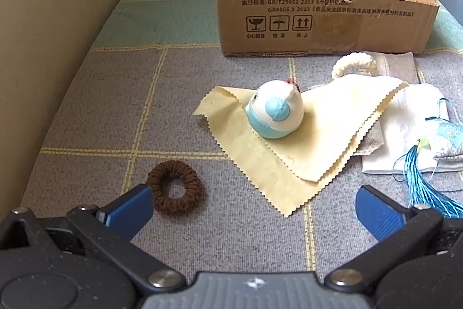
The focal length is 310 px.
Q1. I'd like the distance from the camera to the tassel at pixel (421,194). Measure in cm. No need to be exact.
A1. The depth is 22 cm.

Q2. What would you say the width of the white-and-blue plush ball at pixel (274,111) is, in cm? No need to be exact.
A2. Looks like 5 cm.

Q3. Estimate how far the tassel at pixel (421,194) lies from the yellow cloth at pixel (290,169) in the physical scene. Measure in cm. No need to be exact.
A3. Close to 11 cm.

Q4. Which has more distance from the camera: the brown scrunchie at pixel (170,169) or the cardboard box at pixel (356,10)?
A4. The cardboard box is farther.

